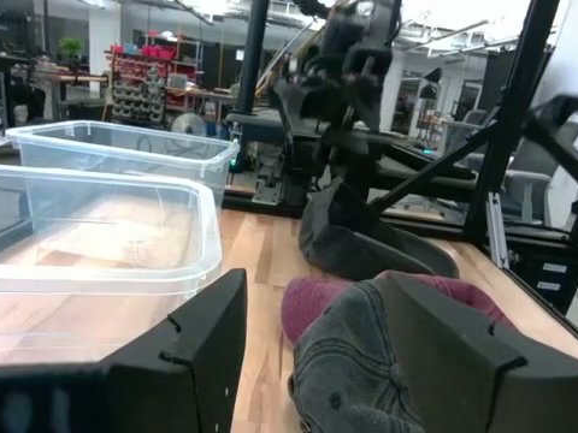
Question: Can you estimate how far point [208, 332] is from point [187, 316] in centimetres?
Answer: 0.8 cm

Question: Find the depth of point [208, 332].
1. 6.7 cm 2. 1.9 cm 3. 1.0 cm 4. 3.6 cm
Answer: 1. 6.7 cm

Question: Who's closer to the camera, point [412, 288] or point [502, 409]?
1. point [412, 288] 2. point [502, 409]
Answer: 2. point [502, 409]

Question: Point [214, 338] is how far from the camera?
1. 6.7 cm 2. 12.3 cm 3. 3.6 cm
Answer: 1. 6.7 cm

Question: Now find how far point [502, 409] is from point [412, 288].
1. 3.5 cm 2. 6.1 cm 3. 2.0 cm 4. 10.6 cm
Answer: 1. 3.5 cm

